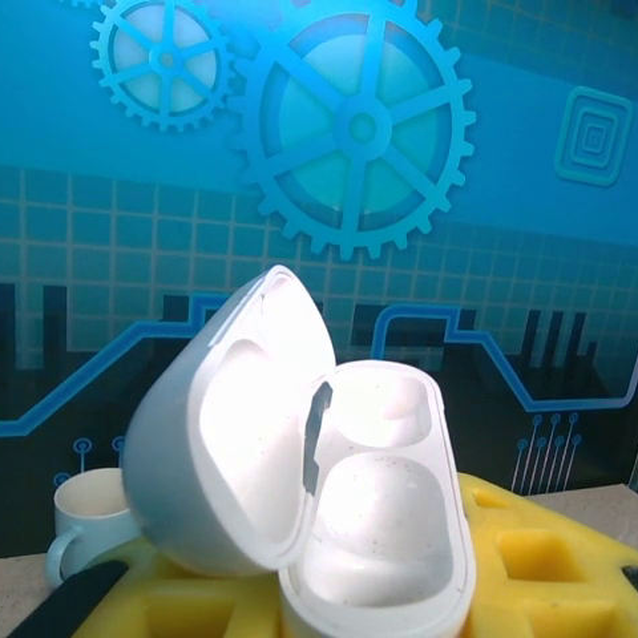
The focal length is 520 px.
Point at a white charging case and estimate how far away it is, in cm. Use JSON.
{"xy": [294, 464], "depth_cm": 6.8}
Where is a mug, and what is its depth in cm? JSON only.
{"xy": [93, 521], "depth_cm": 46.5}
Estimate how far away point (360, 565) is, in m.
0.06
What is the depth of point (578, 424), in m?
0.82
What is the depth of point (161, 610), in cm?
5.8
